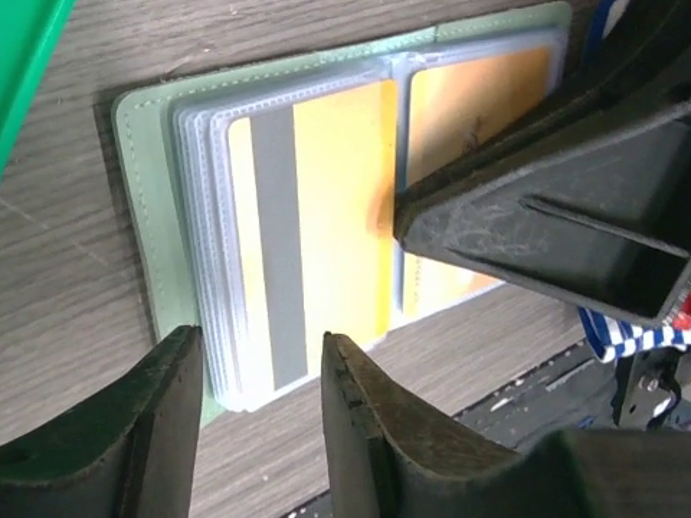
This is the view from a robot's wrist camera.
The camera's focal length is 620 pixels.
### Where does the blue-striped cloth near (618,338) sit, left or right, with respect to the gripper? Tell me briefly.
To bring the tool in line with the blue-striped cloth near (618,338), nudge it right.

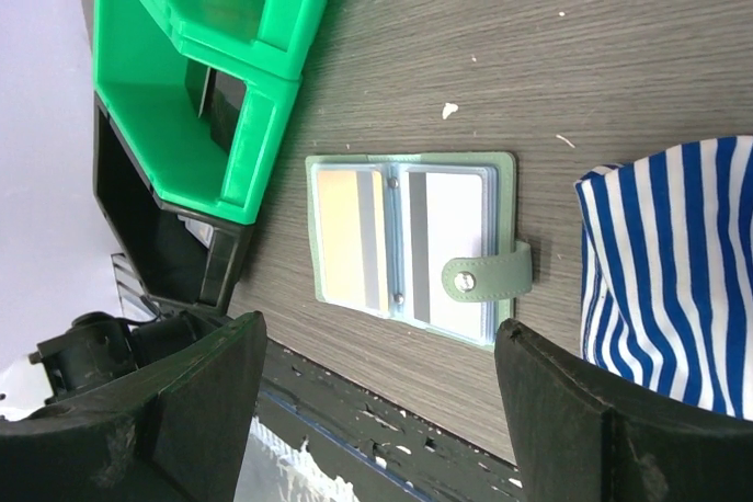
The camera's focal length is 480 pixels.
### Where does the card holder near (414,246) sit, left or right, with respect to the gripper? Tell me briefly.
To bring the tool in line with the card holder near (414,246), nudge it right.

